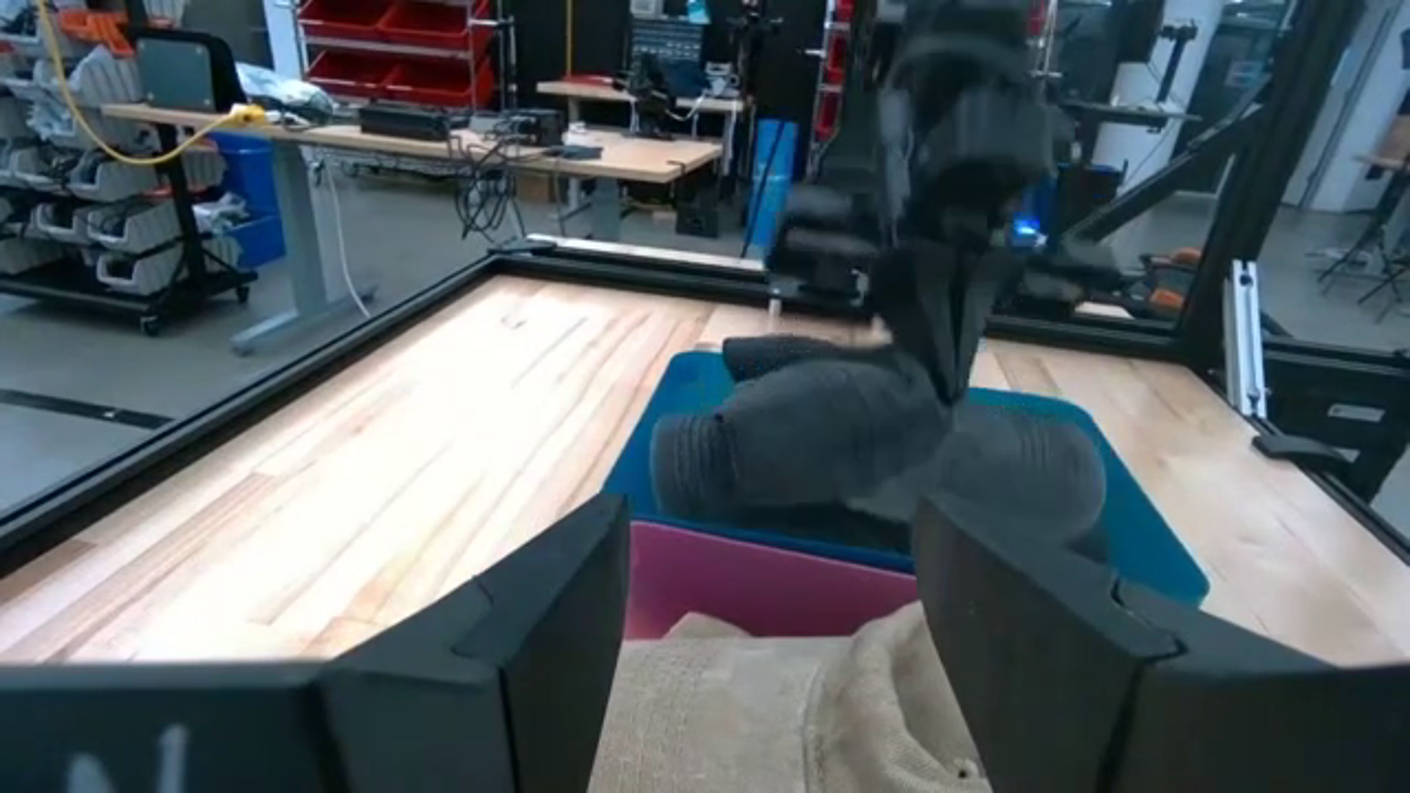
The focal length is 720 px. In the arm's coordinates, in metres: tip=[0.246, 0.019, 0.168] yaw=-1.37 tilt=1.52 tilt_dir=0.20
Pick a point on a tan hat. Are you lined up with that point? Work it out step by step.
Tan hat: pixel (745, 714)
Going straight down, the gripper lands: below the image
Error right in the image: about 0.013 m
Error up in the image: about 0.081 m
Image right, in the arm's axes = (cos(yaw), sin(yaw)) = (cos(-1.37), sin(-1.37)) = (0.199, -0.980)
Image up, in the arm's axes = (-sin(yaw), cos(yaw)) = (0.980, 0.199)
Move = error right * image right + error up * image up = 0.013 * (0.199, -0.980) + 0.081 * (0.980, 0.199) = (0.082, 0.003) m
Goal = tip + move = (0.246, 0.019) + (0.082, 0.003) = (0.328, 0.022) m
Length of the move = sqrt(0.082^2 + 0.003^2) = 0.082 m
Lined up (within 0.02 m)? 0.082 >= 0.02, so no
